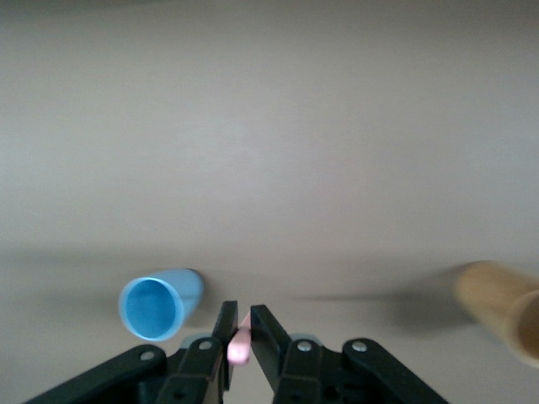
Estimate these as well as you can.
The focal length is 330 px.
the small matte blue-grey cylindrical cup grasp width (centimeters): 8.0
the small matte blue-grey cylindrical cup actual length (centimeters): 11.4
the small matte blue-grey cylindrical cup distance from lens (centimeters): 45.0
